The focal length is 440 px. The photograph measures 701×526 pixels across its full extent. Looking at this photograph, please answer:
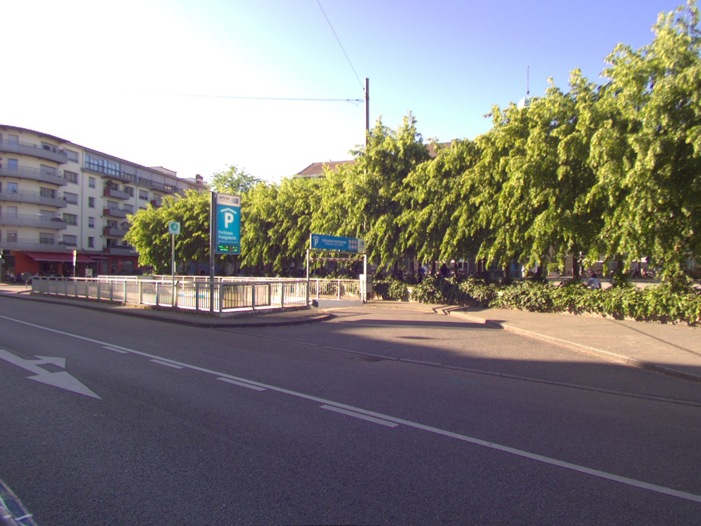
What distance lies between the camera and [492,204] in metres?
15.9

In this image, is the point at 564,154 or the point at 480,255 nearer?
the point at 564,154

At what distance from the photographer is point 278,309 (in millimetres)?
17532

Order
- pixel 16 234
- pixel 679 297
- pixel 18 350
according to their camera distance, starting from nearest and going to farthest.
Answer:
pixel 18 350 < pixel 679 297 < pixel 16 234

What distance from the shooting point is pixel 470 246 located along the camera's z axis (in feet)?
56.5

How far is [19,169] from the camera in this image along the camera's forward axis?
51616mm

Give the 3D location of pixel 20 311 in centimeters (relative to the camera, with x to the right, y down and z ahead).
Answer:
(-1294, 184, 1668)

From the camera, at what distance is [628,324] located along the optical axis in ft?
39.2

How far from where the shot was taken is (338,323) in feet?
43.2

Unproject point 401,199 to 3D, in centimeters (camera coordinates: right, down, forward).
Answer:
(224, -271, 1923)

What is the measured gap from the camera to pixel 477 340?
1015 cm

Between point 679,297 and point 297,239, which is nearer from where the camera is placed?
point 679,297

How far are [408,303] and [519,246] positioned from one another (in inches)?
240

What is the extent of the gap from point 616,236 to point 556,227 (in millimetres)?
1619

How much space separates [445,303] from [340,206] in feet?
25.4

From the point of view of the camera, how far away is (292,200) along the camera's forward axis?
28.0 metres

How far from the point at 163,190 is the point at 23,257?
27.9 m

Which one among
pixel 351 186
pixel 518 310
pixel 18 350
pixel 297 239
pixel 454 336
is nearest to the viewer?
pixel 18 350

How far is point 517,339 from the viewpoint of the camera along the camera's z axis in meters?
10.2

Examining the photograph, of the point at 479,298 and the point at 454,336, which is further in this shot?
the point at 479,298

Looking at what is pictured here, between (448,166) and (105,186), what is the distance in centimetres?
6203

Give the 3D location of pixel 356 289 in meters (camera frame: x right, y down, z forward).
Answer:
(0.33, 1.36, 23.30)

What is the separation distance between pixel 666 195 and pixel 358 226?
13.2m
